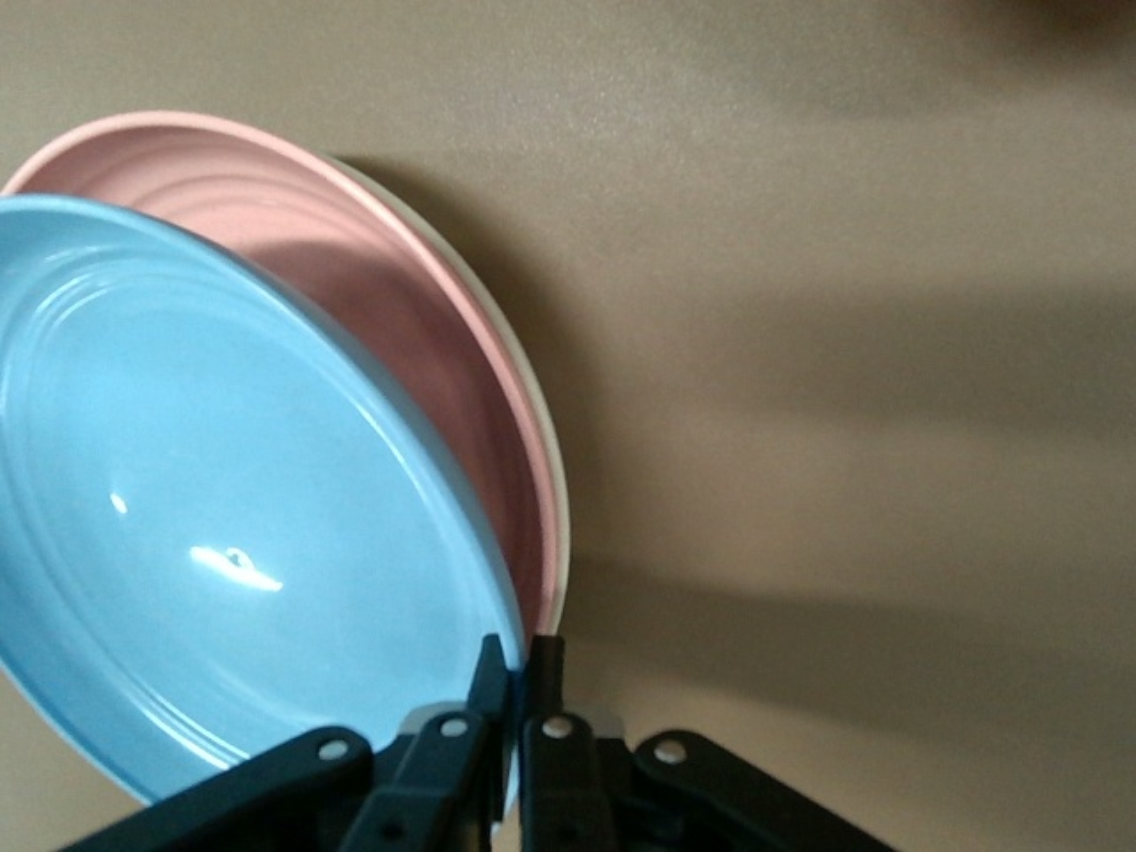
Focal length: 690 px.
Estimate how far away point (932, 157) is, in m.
0.147
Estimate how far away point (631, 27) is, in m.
0.160
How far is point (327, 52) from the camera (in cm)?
18.7
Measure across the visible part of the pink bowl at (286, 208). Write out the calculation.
Real size ~ 13.7 cm
Edges: (109, 120), (567, 505)
Size in the image = sqrt((567 - 109)**2 + (505 - 120)**2) = 598 px
